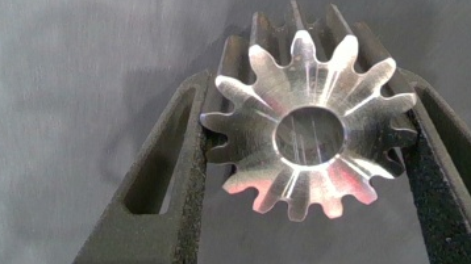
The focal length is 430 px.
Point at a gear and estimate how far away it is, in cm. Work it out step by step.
Pixel: (309, 130)
Endpoints: (253, 209), (358, 47)
Size in pixels = √((358 - 253)² + (209 - 47)²) = 193 px
Actual size ≈ 4.7 cm
Distance = focal length × actual size / size in pixels = 430 × 4.7 / 193 = 10.5 cm
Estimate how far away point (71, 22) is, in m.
0.140
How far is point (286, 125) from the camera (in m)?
0.101
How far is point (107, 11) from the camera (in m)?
0.138
